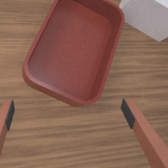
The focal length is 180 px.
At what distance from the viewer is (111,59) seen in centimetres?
25.4

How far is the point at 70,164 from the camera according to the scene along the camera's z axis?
0.771 feet

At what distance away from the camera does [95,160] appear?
0.817ft

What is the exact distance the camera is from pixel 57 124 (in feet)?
0.78

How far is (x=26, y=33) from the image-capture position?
24.9cm

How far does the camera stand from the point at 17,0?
254mm

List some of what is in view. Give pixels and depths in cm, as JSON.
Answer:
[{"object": "tray", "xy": [74, 47], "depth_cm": 27.1}, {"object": "box", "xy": [157, 7], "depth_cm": 27.6}]
